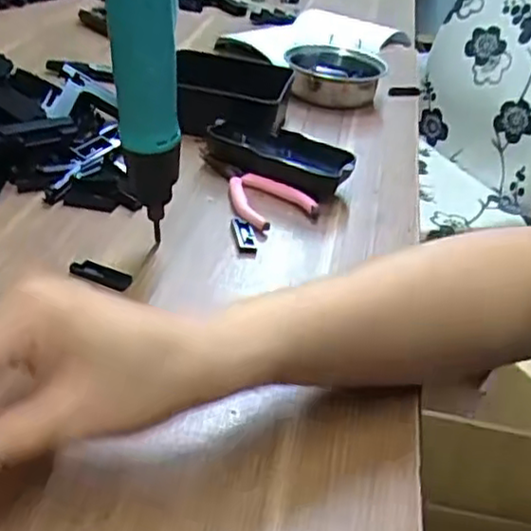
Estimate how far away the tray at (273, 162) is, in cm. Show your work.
Opposite edges: (206, 128), (345, 180)
Physical span parallel to the image plane ~ 11.2 cm
Apparent span = sqrt((345 - 206)**2 + (180 - 128)**2) = 148 px
Focal length ~ 690 px
Distance from the camera = focal length * physical span / apparent span = 690 * 11.2 / 148 = 52.2 cm
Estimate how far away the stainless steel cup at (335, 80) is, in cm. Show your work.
Opposite edges: (285, 53), (386, 72)
Physical span parallel to the image plane ~ 10.0 cm
Apparent span = sqrt((386 - 285)**2 + (72 - 53)**2) = 103 px
Distance from the camera = focal length * physical span / apparent span = 690 * 10.0 / 103 = 67.0 cm
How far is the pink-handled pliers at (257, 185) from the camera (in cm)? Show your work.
Opposite edges: (204, 160), (319, 207)
Physical span parallel to the image plane ~ 9.0 cm
Apparent span = sqrt((319 - 204)**2 + (207 - 160)**2) = 124 px
Distance from the camera = focal length * physical span / apparent span = 690 * 9.0 / 124 = 50.1 cm
